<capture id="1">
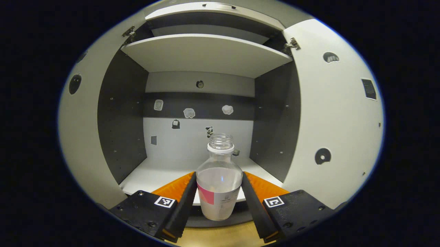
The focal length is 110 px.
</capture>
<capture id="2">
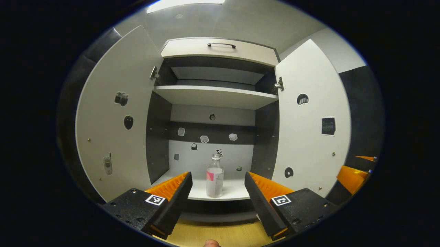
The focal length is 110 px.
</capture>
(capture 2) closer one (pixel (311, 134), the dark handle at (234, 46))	pixel (311, 134)
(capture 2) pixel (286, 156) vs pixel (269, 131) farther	pixel (269, 131)
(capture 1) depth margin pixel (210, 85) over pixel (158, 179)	138 mm
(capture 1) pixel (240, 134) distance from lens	462 mm
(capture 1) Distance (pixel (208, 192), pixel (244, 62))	382 mm
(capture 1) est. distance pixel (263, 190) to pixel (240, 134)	381 mm
